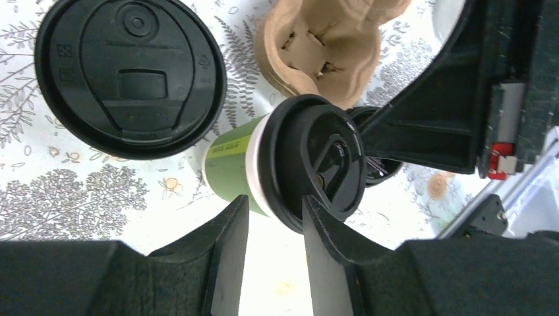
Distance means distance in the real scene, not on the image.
distance from the spot at pixel (366, 222) to the spot at pixel (45, 210) is roughly 13 inches
For the spot at pixel (45, 210) versus the spot at pixel (231, 43), the deeper object is the spot at pixel (231, 43).
Of the spot at pixel (43, 152) and the spot at pixel (130, 126), the camera is farther from the spot at pixel (43, 152).
Measured point to point, the spot at pixel (130, 126) and the spot at pixel (352, 248) are 4 inches apart.
Looking at the spot at pixel (352, 248) and the spot at pixel (366, 222), the camera sits closer to the spot at pixel (352, 248).
